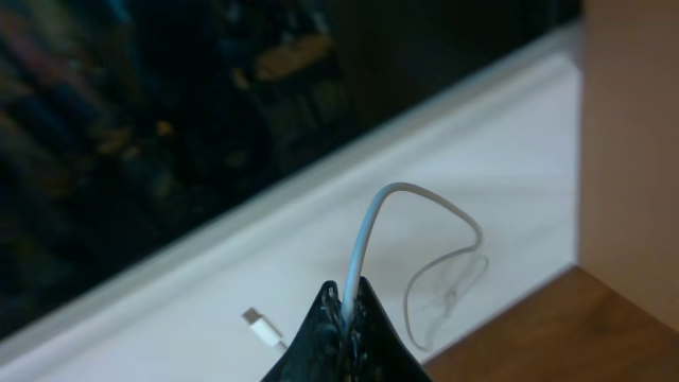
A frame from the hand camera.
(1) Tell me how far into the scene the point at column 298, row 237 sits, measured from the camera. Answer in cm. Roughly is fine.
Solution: The point at column 298, row 237 sits about 36 centimetres away.
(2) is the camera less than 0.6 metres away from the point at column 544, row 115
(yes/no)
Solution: yes
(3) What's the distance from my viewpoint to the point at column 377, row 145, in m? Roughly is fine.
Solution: I'd estimate 0.39 metres.
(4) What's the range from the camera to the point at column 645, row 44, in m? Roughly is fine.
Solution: Approximately 0.33 metres.
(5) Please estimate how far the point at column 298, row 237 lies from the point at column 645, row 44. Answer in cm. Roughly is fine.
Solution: approx 39 centimetres
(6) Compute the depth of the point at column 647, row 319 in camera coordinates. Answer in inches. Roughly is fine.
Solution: Approximately 19 inches.
